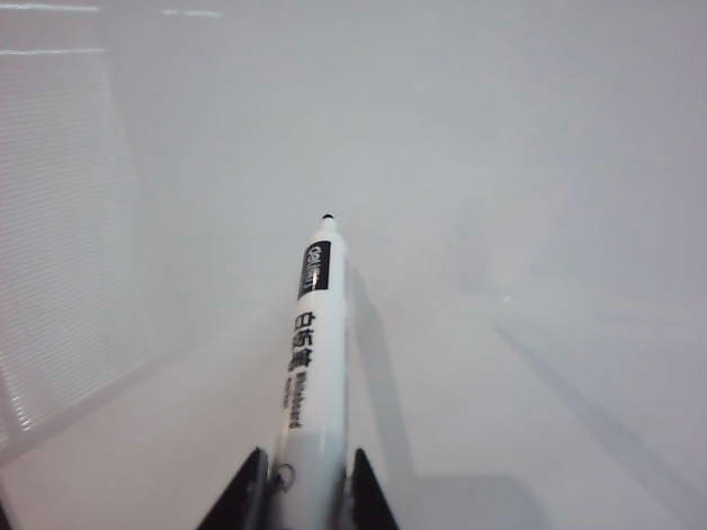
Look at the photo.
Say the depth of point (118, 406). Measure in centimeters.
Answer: approximately 43.0 cm
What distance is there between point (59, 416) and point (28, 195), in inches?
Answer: approximately 8.5 in
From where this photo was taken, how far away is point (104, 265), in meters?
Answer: approximately 0.425 m
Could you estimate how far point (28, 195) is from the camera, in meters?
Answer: approximately 0.392 m
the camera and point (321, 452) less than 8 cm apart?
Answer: no
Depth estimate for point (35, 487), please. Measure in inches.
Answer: approximately 20.6 in
